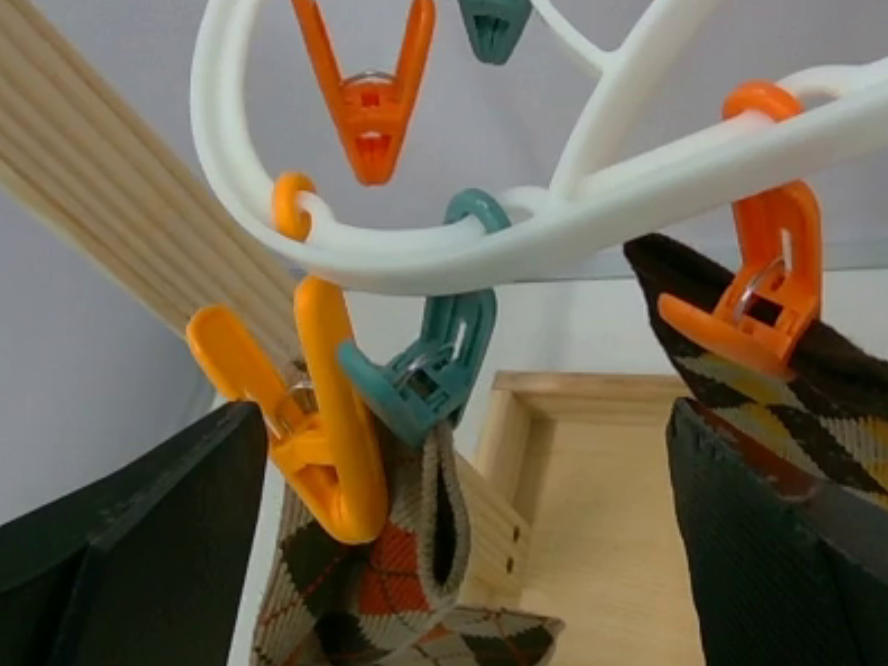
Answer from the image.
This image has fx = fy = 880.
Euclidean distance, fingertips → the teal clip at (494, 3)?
3.8 inches
